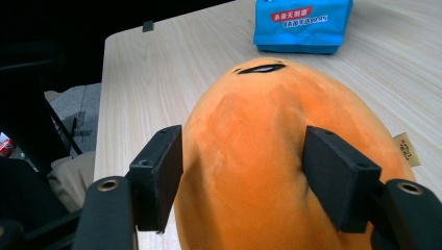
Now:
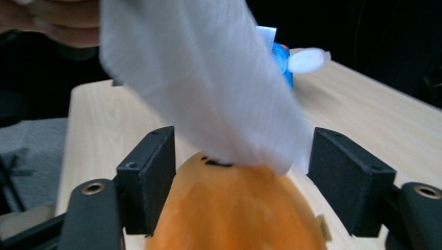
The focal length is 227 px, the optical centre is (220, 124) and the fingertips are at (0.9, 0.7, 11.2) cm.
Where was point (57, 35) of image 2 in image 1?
out of view
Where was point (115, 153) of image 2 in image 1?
[148, 95]
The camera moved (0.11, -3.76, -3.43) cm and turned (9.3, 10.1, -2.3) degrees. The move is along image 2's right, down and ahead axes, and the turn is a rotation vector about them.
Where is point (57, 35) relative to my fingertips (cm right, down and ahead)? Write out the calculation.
In image 1: out of view, so can't triangulate
Depth by eye: about 15.5 cm
Right of the camera = (x - centre x) * depth / focal length = (57 - 220) * 15.5 / 227 = -11.1 cm
Down from the camera = (y - centre y) * depth / focal length = (35 - 124) * 15.5 / 227 = -6.1 cm
Offset = (right, down, depth) - fingertips = (-11.1, -6.1, 15.5) - (0.9, 0.7, 11.2) = (-12.0, -6.8, 4.3) cm
Between the fingers? no
